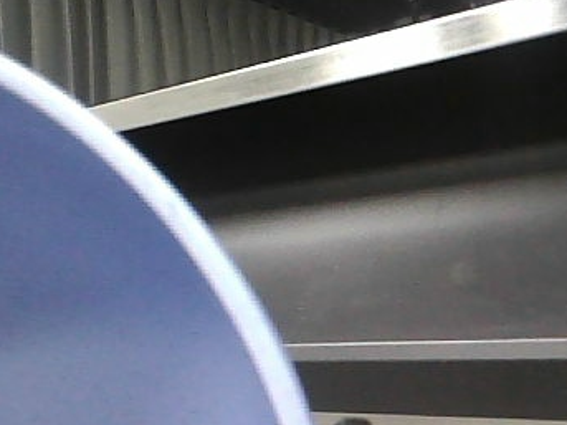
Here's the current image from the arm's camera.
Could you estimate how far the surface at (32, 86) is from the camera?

10.6 centimeters.

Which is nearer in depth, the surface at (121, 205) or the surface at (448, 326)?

The surface at (121, 205).

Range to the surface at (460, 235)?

31.6 centimeters.

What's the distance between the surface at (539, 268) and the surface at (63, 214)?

20.1 centimeters.

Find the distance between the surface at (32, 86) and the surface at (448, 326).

21.7 centimeters.

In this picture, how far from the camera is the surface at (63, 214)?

13.8 centimeters.

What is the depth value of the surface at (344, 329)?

31.6 centimeters.

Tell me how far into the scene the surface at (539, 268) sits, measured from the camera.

29.0 centimeters.

